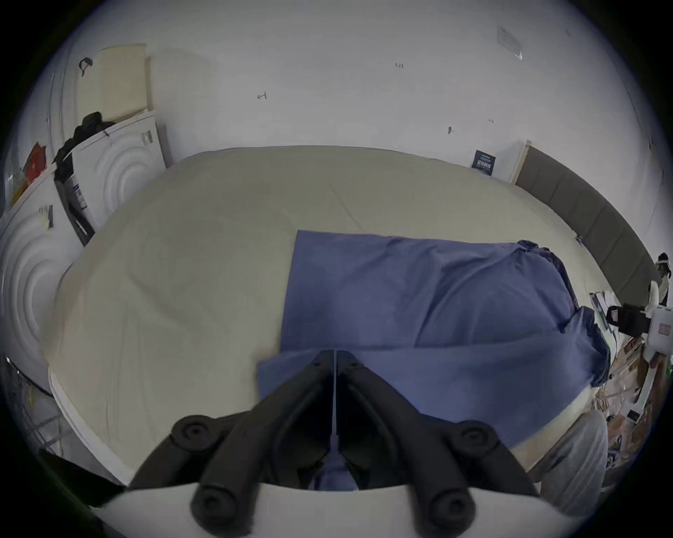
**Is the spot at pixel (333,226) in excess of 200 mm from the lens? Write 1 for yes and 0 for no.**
1

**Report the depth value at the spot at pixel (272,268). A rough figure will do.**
Roughly 26 cm.

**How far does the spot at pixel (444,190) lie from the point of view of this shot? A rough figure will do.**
Roughly 52 cm.

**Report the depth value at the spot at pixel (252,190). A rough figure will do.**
Roughly 43 cm.

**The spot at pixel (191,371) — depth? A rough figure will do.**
Roughly 16 cm.

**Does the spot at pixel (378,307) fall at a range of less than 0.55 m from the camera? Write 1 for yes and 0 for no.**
1

